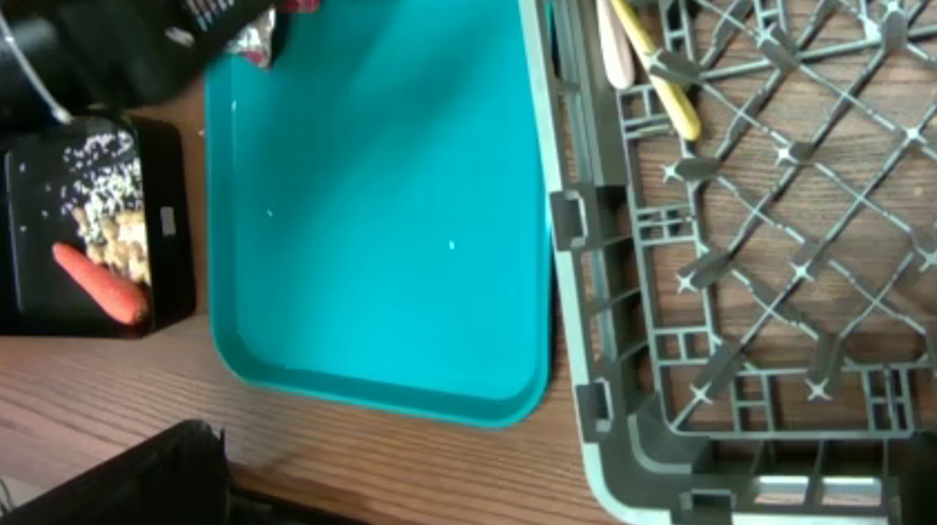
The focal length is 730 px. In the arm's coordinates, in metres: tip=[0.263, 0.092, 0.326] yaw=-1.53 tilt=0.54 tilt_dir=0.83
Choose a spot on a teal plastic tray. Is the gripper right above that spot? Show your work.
Teal plastic tray: at (379, 234)
Spot straight below the gripper: (800, 229)
Gap right in the image ≈ -0.290 m
Gap up in the image ≈ -0.018 m
Image right, in the arm's axes = (cos(yaw), sin(yaw)) = (cos(-1.53), sin(-1.53)) = (0.041, -0.999)
Image up, in the arm's axes = (-sin(yaw), cos(yaw)) = (0.999, 0.041)
Move = gap right × image right + gap up × image up = -0.290 × (0.041, -0.999) + (-0.018) × (0.999, 0.041) = (-0.030, 0.289) m
Target = tip + move = (0.263, 0.092) + (-0.030, 0.289) = (0.233, 0.381) m
Distance to move = √((-0.030)² + 0.289²) = 0.291 m
Lined up (within 0.02 m)? 0.291 ≥ 0.02, so no
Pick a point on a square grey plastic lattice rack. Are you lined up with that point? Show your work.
Square grey plastic lattice rack: at (820, 263)
Spot straight below the gripper: (800, 229)
Gap right in the image ≈ 0.011 m
Gap up in the image ≈ -0.018 m
Image right, in the arm's axes = (cos(yaw), sin(yaw)) = (cos(-1.53), sin(-1.53)) = (0.041, -0.999)
Image up, in the arm's axes = (-sin(yaw), cos(yaw)) = (0.999, 0.041)
Move = gap right × image right + gap up × image up = 0.011 × (0.041, -0.999) + (-0.018) × (0.999, 0.041) = (-0.018, -0.012) m
Target = tip + move = (0.263, 0.092) + (-0.018, -0.012) = (0.245, 0.080) m
Distance to move = √((-0.018)² + (-0.012)²) = 0.022 m
Lined up (within 0.02 m)? 0.022 ≥ 0.02, so no
